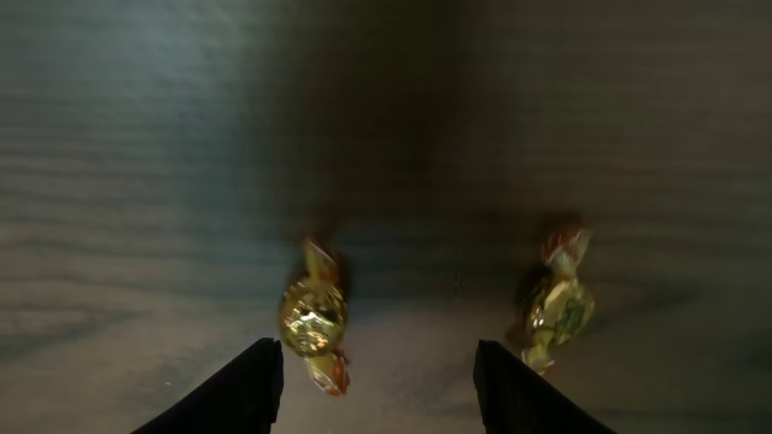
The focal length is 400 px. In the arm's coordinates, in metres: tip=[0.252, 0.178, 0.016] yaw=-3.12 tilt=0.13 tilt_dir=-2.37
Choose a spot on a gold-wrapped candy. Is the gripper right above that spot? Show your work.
Gold-wrapped candy: pixel (311, 311)
Going straight down, the gripper lands at: (377, 279)
Error right in the picture ≈ -0.020 m
Error up in the picture ≈ -0.002 m
Picture right, in the arm's axes = (cos(yaw), sin(yaw)) = (cos(-3.12), sin(-3.12)) = (-1.000, -0.022)
Picture up, in the arm's axes = (-sin(yaw), cos(yaw)) = (0.022, -1.000)
Move = error right × picture right + error up × picture up = -0.020 × (-1.000, -0.022) + (-0.002) × (0.022, -1.000) = (0.020, 0.002) m
Goal = tip + move = (0.252, 0.178) + (0.020, 0.002) = (0.272, 0.180) m
Distance to move = √(0.020² + 0.002²) = 0.02010 m
Lined up (within 0.02 m)? 0.02010 ≥ 0.02, so no
